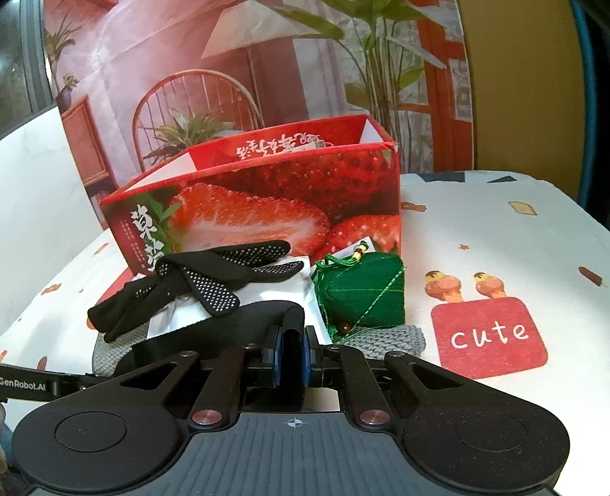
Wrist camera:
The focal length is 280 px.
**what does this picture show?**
a gripper in front of a small pile of gloves, fabric and a green packet, with a red strawberry box behind them on a white patterned surface.

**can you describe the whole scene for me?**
a red box with strawberry pictures sits open on a white printed surface, with a pile of things in front of it including a black dotted glove and a green wrapped packet. a black gripper reaches in from the bottom of the view. behind it all there's a pinkish picture of a room with a chair and plants, next to a yellowish wall.

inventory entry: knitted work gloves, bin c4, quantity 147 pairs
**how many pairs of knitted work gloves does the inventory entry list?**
it lists 147 pairs.

**Report the depth value at the open red strawberry box at column 267, row 202. Use mm. Leave out the unit.**
245

